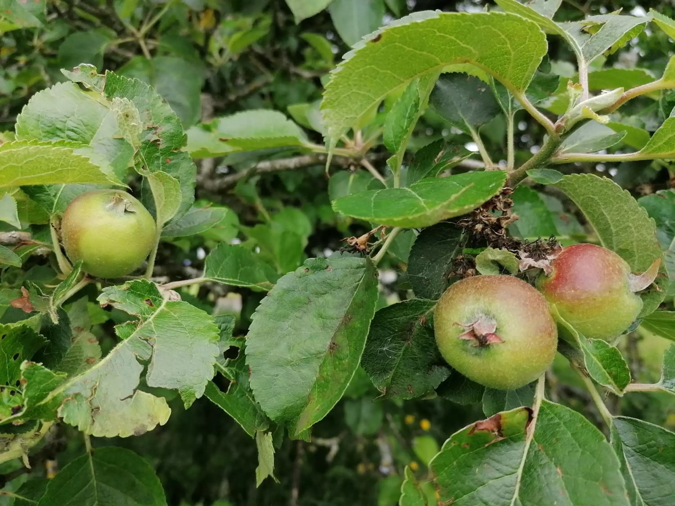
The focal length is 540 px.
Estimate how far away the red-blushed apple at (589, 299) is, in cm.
18.5
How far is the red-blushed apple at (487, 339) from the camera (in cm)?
17.2
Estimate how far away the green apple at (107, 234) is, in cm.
20.6
